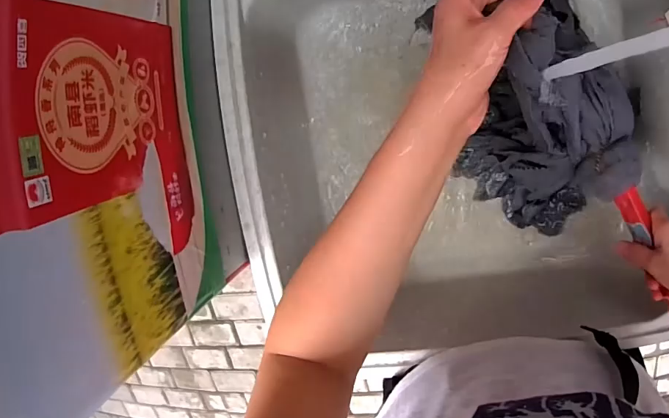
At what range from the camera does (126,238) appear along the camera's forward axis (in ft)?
1.000

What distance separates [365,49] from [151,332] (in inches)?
17.47

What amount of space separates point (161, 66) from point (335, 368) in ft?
0.917

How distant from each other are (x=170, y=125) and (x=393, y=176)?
0.209 m

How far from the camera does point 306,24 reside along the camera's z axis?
22.20 inches

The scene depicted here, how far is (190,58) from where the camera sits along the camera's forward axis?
40.2cm

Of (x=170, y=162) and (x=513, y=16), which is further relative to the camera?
(x=170, y=162)

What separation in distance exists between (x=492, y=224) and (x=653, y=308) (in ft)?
0.833

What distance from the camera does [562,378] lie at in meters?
0.318

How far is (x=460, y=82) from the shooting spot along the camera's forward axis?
25.3 cm

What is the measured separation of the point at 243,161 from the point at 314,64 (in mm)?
195

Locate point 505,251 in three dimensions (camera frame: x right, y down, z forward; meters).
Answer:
(0.240, 0.060, 0.605)

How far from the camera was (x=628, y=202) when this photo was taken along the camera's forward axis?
39.1 cm

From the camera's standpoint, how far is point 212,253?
42.1cm

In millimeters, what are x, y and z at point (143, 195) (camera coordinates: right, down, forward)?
(-150, -10, 331)

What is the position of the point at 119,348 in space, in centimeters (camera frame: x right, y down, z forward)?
(-15.2, 9.1, 27.6)

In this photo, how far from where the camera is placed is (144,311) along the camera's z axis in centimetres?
31.4

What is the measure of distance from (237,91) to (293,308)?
0.818 feet

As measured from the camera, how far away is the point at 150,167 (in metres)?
0.341
